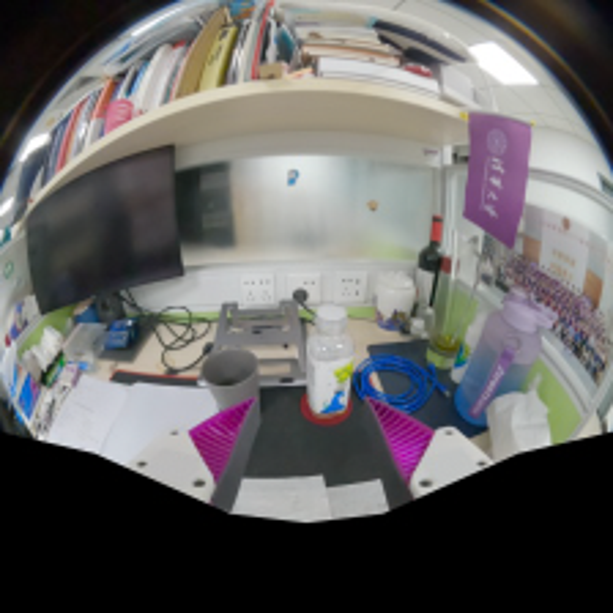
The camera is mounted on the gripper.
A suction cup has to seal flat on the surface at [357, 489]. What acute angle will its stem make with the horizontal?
90°.
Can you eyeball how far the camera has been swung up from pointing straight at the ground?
62°.
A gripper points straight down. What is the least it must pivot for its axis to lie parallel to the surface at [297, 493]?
89°.
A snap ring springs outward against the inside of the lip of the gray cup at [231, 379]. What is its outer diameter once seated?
8 cm.
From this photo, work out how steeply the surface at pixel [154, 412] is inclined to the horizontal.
0°.
